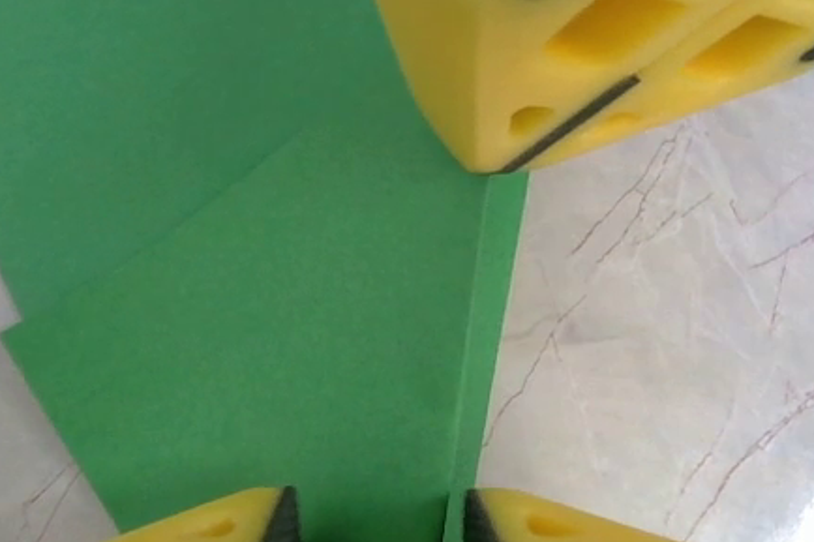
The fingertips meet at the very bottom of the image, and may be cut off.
Distance between end-effector fingertips and the green paper at (302, 340)?
It's 3.1 cm.
